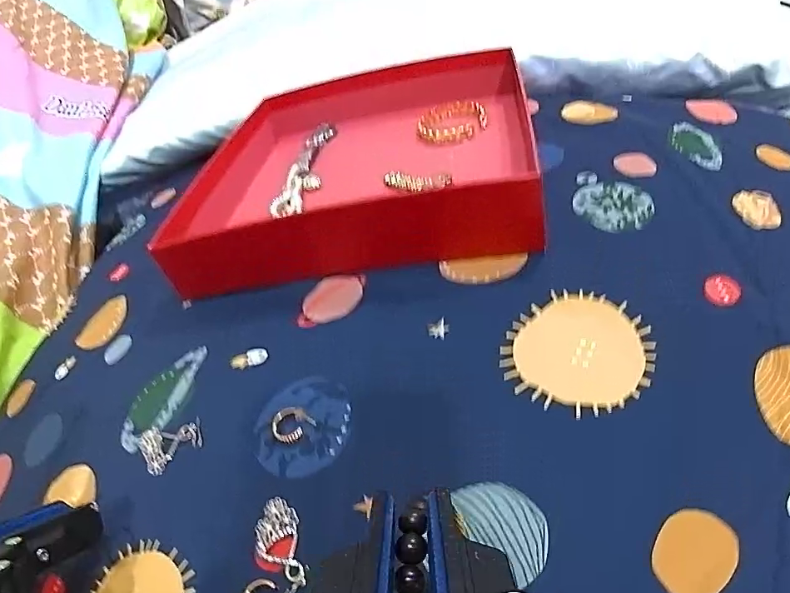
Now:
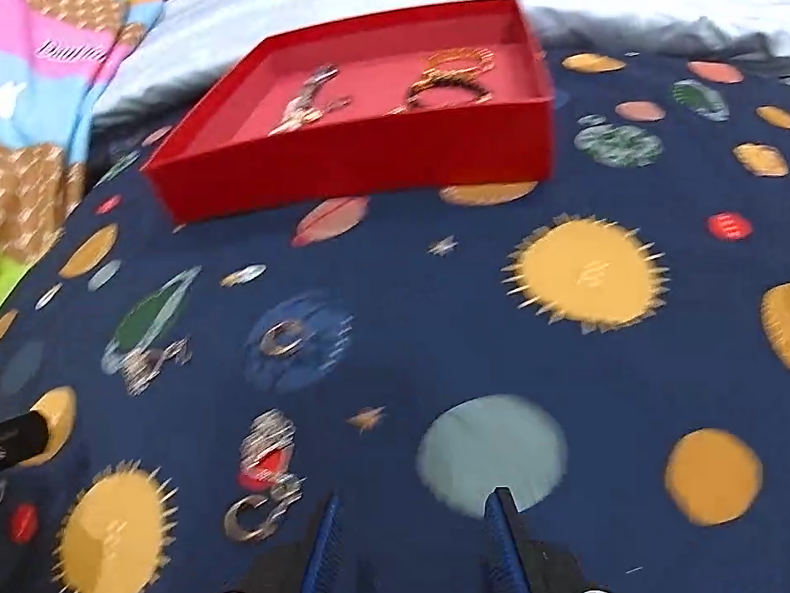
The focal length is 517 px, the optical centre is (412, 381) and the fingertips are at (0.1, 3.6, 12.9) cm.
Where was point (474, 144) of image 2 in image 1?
[468, 218]
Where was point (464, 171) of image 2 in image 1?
[459, 245]
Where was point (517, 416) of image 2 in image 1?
[508, 503]
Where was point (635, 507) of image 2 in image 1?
[621, 587]
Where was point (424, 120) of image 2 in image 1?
[416, 202]
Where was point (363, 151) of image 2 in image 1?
[360, 229]
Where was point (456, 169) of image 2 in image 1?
[452, 243]
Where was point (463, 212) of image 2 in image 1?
[459, 291]
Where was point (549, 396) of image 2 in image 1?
[540, 485]
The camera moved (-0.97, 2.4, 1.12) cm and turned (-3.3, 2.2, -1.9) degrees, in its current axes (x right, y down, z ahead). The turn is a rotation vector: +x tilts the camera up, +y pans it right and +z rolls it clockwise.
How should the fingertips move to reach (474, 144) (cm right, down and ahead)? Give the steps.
Match in image 1: (468, 218)
Lens distortion: too large to triangulate
Depth by eye: about 24.2 cm
Right of the camera: about 3.2 cm
Down from the camera: about -12.1 cm
Offset = (right, down, depth) - fingertips = (3.2, -12.1, 24.2) - (0.1, 3.6, 12.9) = (3.1, -15.7, 11.3) cm
Would closing now pinch that exact spot? no
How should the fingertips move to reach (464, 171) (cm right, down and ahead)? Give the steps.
Match in image 1: (459, 245)
Lens distortion: too large to triangulate
Depth by eye: about 25.8 cm
Right of the camera: about 2.7 cm
Down from the camera: about -11.2 cm
Offset = (right, down, depth) - fingertips = (2.7, -11.2, 25.8) - (0.1, 3.6, 12.9) = (2.6, -14.8, 12.9) cm
Would closing now pinch that exact spot? no
